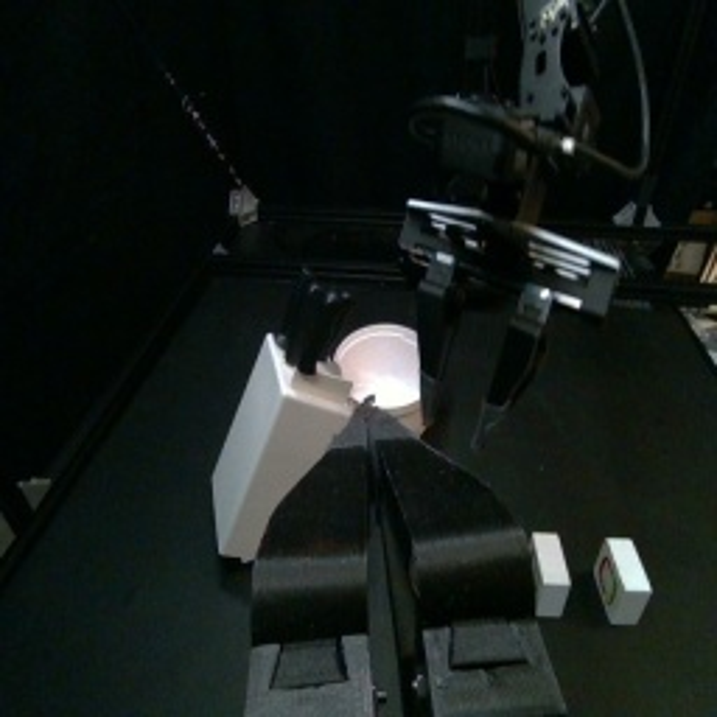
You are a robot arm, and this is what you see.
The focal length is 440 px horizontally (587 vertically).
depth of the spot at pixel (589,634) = 36.8 centimeters
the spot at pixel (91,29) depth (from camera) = 54.8 centimeters
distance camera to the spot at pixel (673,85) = 74.8 centimeters
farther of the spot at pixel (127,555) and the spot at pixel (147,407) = the spot at pixel (147,407)
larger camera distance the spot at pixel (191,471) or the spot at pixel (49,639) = the spot at pixel (191,471)
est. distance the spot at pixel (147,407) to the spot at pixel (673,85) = 92.5 centimeters
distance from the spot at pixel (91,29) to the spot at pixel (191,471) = 43.8 centimeters
